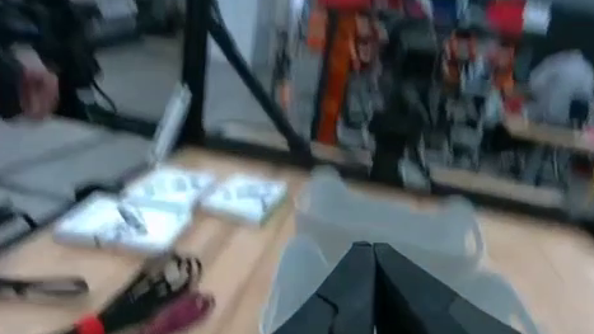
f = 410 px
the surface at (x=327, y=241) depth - 38 cm.
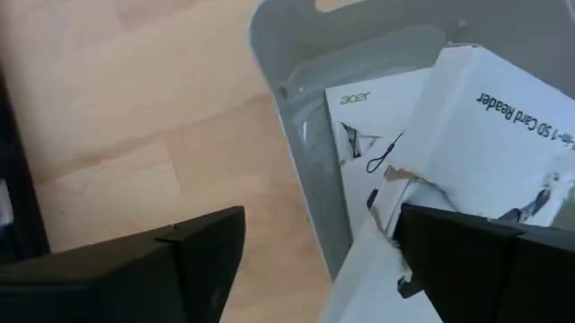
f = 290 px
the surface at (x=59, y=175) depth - 24 cm.
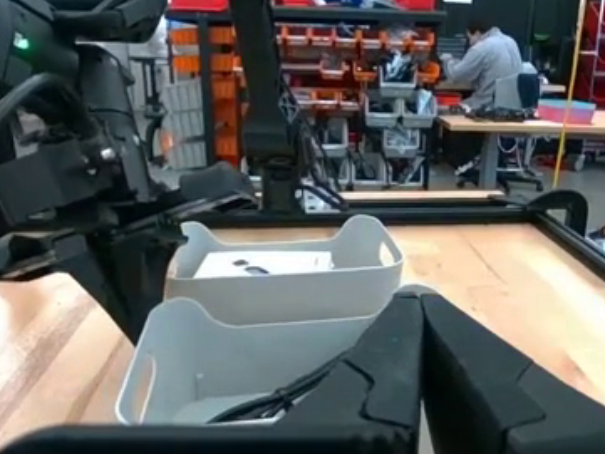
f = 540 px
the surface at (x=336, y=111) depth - 212 cm.
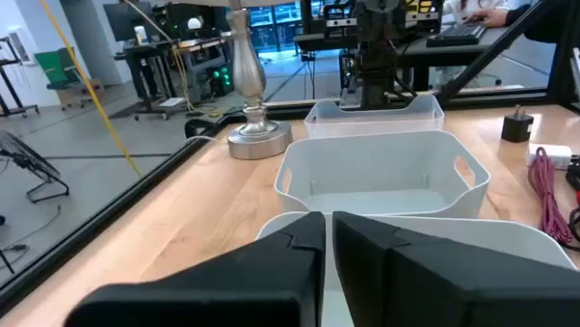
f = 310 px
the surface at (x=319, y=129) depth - 47 cm.
